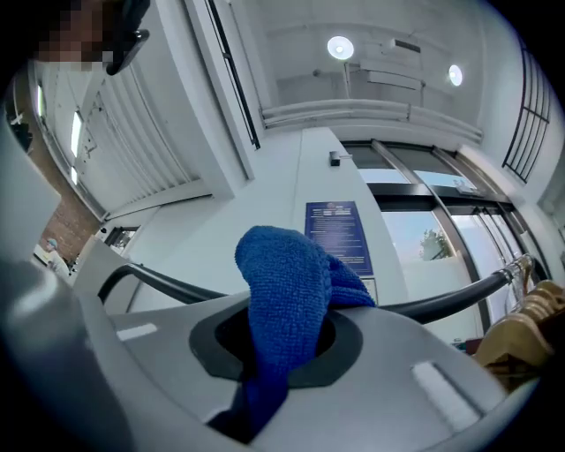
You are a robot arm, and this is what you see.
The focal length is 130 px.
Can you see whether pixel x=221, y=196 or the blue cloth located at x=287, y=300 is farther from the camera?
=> That's pixel x=221, y=196.
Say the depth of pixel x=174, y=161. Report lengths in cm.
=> It's 115.3cm away.
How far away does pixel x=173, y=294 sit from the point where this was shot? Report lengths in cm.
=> Maybe 13.1cm.
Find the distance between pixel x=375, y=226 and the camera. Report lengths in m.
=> Its depth is about 0.605m.
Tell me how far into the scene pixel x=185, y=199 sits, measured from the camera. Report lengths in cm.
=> The camera is 135.0cm from pixel x=185, y=199.
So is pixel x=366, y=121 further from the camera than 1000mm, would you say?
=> Yes.
